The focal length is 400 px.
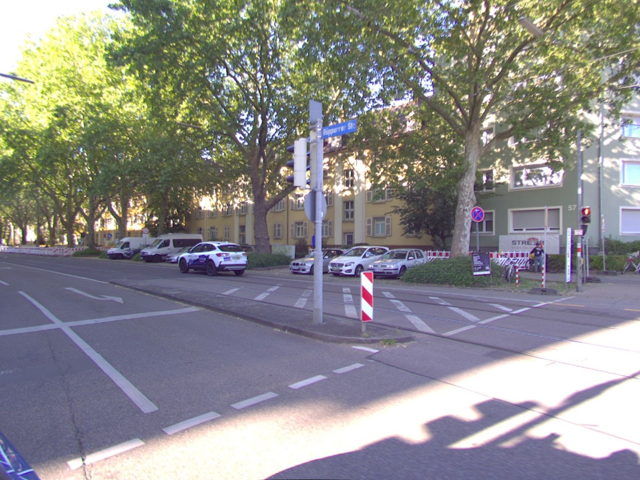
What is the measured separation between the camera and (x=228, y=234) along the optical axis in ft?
168

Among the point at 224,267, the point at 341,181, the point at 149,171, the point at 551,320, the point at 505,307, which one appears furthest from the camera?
the point at 341,181

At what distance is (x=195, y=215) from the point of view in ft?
186

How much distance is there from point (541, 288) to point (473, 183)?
5425mm

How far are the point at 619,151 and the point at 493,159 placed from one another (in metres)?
6.97

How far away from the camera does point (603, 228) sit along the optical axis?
79.9 ft

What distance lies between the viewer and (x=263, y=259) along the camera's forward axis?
1037 inches

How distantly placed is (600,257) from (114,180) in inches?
1323

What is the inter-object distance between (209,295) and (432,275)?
926 centimetres

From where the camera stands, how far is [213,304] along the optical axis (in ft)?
32.5

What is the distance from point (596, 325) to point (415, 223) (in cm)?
1889

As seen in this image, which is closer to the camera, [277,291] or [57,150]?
[277,291]

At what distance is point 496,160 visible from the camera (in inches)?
1094

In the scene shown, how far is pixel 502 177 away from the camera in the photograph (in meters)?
27.5

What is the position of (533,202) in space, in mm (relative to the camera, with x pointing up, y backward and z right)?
(2357, -26117, 13745)

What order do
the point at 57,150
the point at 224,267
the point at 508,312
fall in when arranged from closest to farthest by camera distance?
the point at 508,312 → the point at 224,267 → the point at 57,150

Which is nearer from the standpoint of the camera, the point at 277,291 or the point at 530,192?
the point at 277,291

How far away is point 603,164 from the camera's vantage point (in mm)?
24484

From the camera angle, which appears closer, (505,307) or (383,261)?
(505,307)

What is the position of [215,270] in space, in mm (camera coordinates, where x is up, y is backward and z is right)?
(-1398, -18802, -4982)

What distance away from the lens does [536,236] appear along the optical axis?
82.7 ft

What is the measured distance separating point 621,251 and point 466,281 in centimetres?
1194

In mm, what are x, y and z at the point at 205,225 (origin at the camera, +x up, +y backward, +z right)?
(2028, -54891, -15838)
